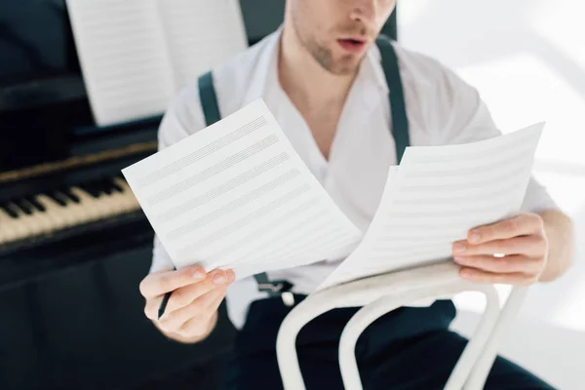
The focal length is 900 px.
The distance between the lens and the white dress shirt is 1.47m.
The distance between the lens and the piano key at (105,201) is 1.78m.
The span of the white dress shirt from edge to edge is 0.54m.
